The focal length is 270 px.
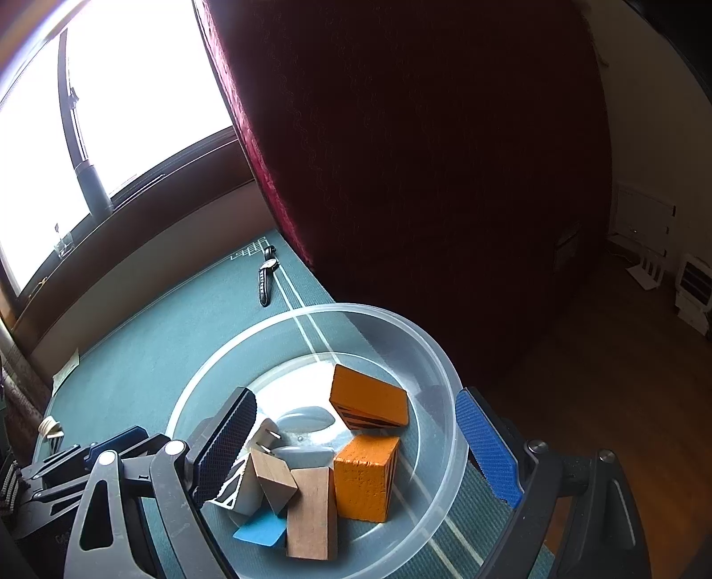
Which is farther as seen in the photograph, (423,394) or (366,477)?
(423,394)

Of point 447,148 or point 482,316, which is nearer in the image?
point 447,148

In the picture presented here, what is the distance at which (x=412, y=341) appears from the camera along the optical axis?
192 millimetres

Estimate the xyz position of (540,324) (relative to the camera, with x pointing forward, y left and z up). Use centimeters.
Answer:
(87.0, -69.5, -4.3)

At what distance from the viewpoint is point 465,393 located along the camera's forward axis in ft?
0.345

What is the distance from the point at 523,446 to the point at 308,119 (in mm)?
424

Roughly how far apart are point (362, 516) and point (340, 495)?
0.019 metres

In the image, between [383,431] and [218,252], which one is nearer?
[383,431]

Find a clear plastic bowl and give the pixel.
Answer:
(445,370)

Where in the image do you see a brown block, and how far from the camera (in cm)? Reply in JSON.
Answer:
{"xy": [312, 512], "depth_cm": 12.5}

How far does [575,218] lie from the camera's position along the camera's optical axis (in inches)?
29.08

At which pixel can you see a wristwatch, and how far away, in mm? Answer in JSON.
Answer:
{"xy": [266, 279], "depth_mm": 372}

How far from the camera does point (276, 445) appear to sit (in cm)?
17.8

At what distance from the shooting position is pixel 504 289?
2.173 feet

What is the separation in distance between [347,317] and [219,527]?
207 mm

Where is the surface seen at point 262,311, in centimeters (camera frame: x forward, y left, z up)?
(33.2, 12.0, 0.2)

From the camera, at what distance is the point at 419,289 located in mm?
528

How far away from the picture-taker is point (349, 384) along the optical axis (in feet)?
0.563

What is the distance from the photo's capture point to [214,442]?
76 millimetres

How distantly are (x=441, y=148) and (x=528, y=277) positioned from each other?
0.499 meters
